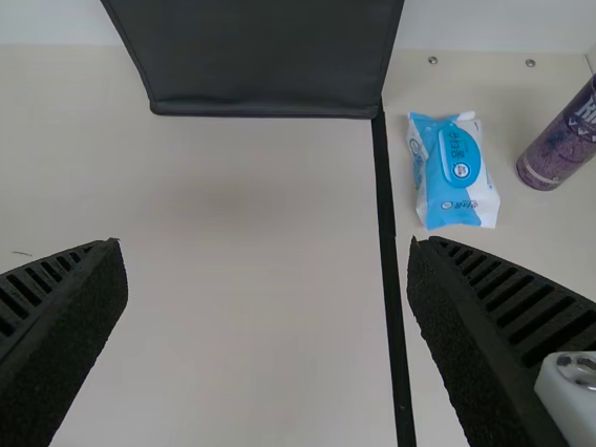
(1) Answer this for the image: the spot at column 108, row 409 closer to the camera than the spot at column 312, row 160? Reply YES or NO.
Solution: YES.
(2) Answer this for the image: the purple can at column 574, row 135 closer to the camera than the spot at column 91, row 103? Reply YES or NO.
Solution: YES.
(3) Answer this for the image: the spot at column 377, row 327 closer to the camera than the spot at column 535, row 283? Reply YES or NO.
Solution: NO.
(4) Answer this for the image: the spot at column 290, row 16 closer to the camera than the spot at column 27, row 190? Reply YES or NO.
Solution: YES.
(5) What's the distance to the blue-and-white wipes pack at column 455, row 171 from the camera position? Roughly is fine.
Solution: 17 in.
